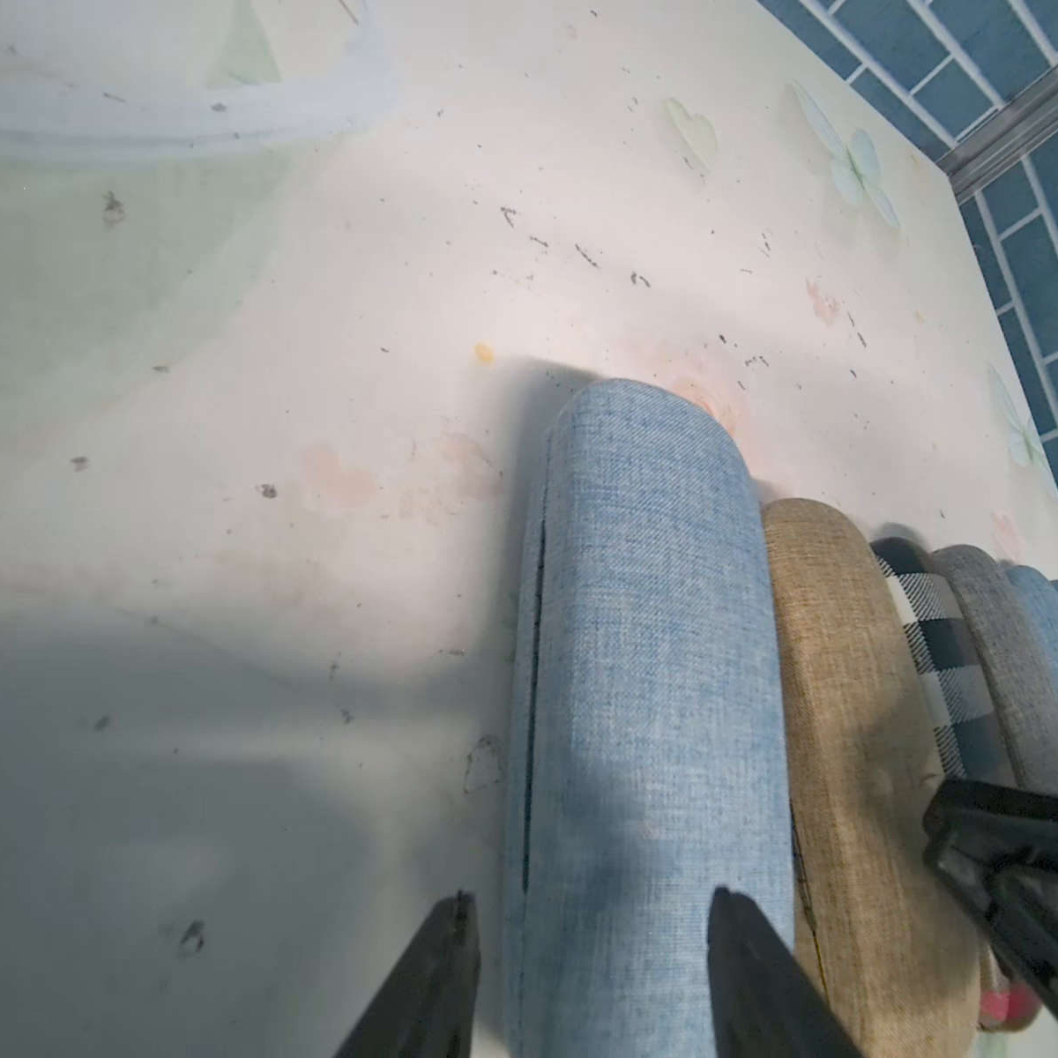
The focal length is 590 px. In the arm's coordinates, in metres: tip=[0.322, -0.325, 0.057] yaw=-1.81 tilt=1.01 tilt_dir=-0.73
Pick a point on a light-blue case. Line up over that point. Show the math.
Light-blue case: at (652, 622)
Going straight down, the gripper lands at: (535, 893)
Error right in the image: about 0.020 m
Error up in the image: about 0.048 m
Image right, in the arm's axes = (cos(yaw), sin(yaw)) = (cos(-1.81), sin(-1.81)) = (-0.237, -0.972)
Image up, in the arm's axes = (-sin(yaw), cos(yaw)) = (0.972, -0.237)
Move = error right * image right + error up * image up = 0.020 * (-0.237, -0.972) + 0.048 * (0.972, -0.237) = (0.042, -0.031) m
New position = tip + move = (0.322, -0.325) + (0.042, -0.031) = (0.364, -0.356) m
Length of the move = sqrt(0.042^2 + (-0.031)^2) = 0.052 m
Lined up before the move (within 0.02 m)? 0.052 >= 0.02, so no
